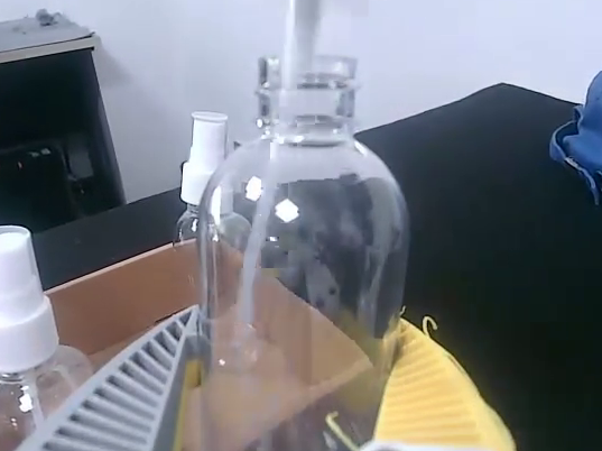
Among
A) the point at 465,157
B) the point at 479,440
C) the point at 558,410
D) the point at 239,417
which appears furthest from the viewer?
the point at 465,157

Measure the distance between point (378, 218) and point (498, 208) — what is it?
0.412m

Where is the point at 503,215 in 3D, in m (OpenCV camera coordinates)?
(0.180, -0.008, 0.468)

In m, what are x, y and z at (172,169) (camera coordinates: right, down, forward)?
(-0.427, -0.184, 1.662)

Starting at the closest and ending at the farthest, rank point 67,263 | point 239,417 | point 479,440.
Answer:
point 479,440 → point 239,417 → point 67,263

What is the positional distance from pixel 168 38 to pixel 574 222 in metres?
1.303

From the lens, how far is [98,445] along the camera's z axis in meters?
0.083

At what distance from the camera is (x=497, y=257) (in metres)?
0.410

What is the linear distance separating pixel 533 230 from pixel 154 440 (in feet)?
1.383

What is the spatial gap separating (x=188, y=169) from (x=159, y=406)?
0.174 meters

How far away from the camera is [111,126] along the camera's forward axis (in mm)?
1608

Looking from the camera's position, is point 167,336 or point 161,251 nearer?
point 167,336

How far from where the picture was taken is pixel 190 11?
1.310 m

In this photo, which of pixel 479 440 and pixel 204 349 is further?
pixel 204 349

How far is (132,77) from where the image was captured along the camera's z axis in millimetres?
1527

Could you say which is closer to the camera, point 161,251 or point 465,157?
point 161,251

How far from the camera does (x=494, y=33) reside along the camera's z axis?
748 millimetres

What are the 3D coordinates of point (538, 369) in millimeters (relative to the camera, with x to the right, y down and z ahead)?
(138, 84, 307)

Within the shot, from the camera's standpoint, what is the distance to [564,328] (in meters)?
0.338

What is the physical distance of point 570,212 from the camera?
0.468 metres

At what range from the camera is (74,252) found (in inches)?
16.77

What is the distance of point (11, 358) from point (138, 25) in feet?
4.917

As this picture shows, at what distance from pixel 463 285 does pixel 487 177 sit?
19.8 centimetres
